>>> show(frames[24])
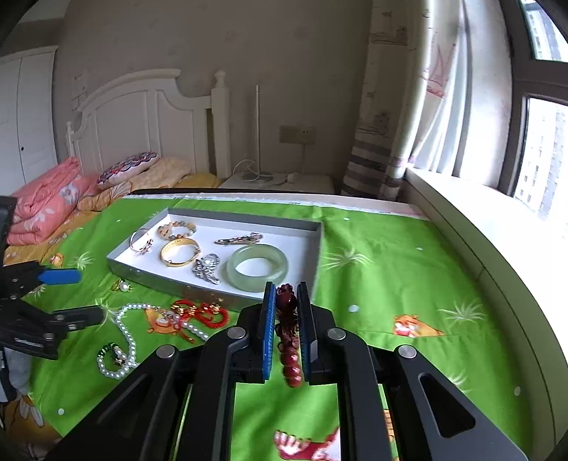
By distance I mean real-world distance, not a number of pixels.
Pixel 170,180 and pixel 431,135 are 1.090 m apart.
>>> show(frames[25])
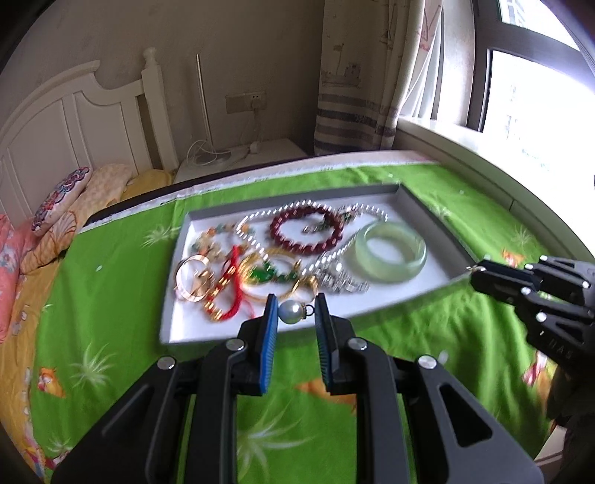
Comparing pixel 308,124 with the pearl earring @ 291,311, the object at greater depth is pixel 308,124.
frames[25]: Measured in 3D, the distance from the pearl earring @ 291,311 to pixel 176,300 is 0.118 m.
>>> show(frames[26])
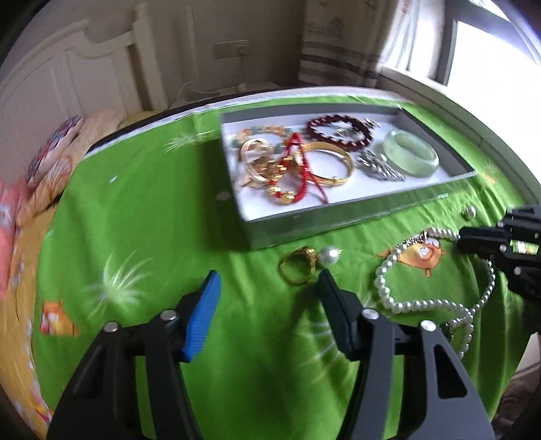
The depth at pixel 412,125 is 0.248 m.
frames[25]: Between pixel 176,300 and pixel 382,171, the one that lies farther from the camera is pixel 382,171.
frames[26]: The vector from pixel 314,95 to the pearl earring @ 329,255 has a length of 0.341 m.
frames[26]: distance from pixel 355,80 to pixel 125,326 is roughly 0.831 m
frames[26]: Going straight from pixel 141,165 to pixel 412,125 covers 0.395 m.
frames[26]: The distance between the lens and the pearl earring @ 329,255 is 0.127 m.
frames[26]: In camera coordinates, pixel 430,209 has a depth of 0.162 m.
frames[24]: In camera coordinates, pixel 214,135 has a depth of 1.070 m.
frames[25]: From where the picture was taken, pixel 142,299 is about 0.196 m away.
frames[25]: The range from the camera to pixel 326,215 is 0.262 m.
